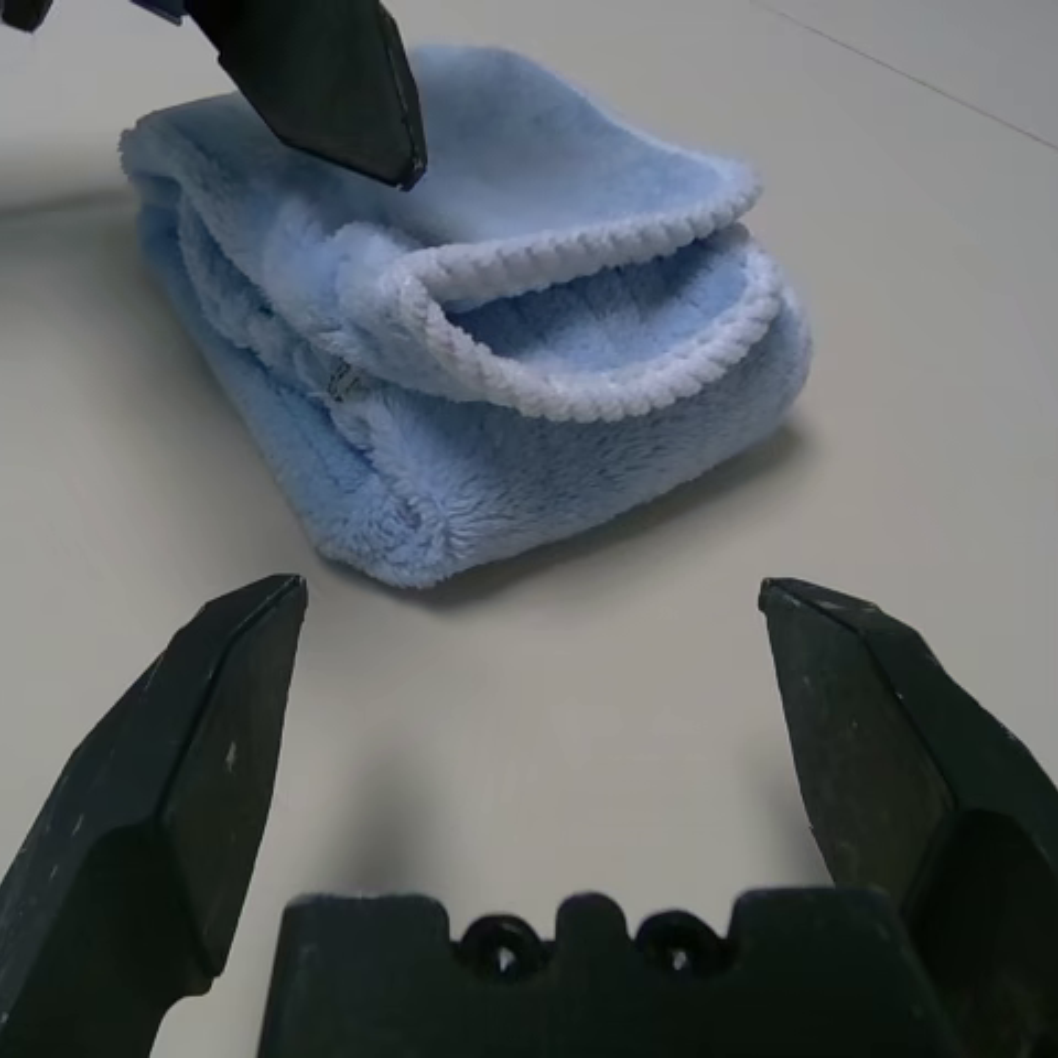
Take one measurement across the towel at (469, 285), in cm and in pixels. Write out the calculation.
Actual size ≈ 13.7 cm
Opposite edges: (217, 376), (756, 183)
Size in the image = √((756 − 217)² + (376 − 183)²) = 573 px
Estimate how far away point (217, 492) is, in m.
0.212
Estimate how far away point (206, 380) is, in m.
0.239
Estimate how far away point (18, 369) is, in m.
0.237
